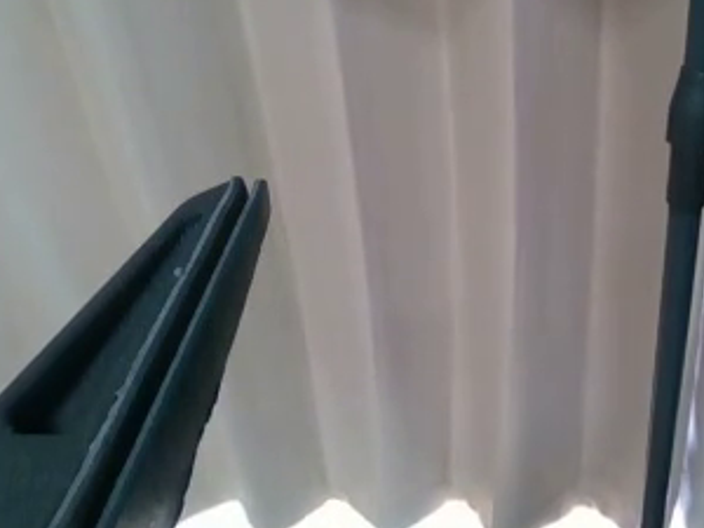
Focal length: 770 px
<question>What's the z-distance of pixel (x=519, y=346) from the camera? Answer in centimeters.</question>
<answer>That's 95.3 centimeters.</answer>
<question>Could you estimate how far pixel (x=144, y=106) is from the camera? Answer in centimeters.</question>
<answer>I'd say 84.9 centimeters.</answer>
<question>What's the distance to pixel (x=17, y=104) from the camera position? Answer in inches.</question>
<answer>Looks like 34.4 inches.</answer>
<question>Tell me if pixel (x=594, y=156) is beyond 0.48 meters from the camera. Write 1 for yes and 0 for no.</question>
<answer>1</answer>
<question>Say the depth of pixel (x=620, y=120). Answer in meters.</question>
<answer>0.759 meters.</answer>
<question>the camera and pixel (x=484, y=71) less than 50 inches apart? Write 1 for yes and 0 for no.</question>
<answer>1</answer>
